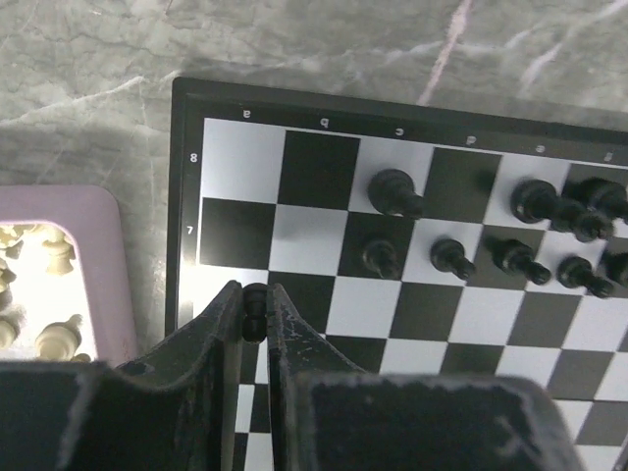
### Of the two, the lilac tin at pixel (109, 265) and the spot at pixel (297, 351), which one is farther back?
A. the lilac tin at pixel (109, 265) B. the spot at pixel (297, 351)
A. the lilac tin at pixel (109, 265)

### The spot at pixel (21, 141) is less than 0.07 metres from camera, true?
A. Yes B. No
B. No

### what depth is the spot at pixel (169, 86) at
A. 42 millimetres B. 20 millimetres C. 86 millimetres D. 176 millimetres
D. 176 millimetres

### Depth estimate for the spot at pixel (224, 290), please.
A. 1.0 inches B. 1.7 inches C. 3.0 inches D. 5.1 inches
D. 5.1 inches

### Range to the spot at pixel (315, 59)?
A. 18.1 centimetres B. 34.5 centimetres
A. 18.1 centimetres

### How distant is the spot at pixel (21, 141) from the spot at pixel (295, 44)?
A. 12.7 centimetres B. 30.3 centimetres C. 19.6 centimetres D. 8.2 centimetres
A. 12.7 centimetres

